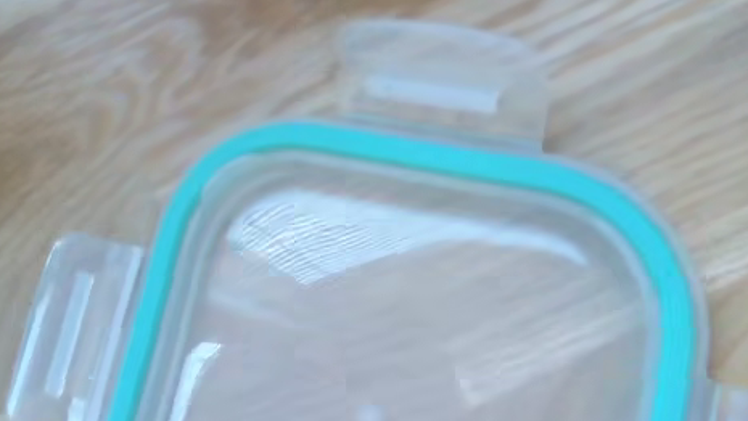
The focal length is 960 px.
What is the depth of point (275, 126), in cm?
24.0
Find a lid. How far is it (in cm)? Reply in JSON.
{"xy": [407, 323], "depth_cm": 22.5}
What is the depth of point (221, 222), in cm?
24.6
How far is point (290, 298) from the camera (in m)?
0.236
